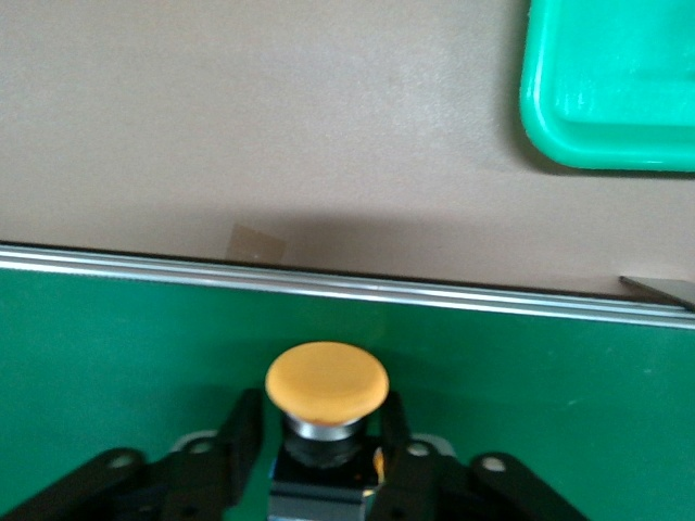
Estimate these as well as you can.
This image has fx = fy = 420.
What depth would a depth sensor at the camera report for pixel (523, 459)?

159 millimeters

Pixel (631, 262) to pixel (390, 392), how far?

149 millimeters

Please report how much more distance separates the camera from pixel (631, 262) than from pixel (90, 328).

51 millimeters

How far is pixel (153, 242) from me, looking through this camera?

225 millimeters

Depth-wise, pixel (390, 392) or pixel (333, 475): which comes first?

pixel (333, 475)

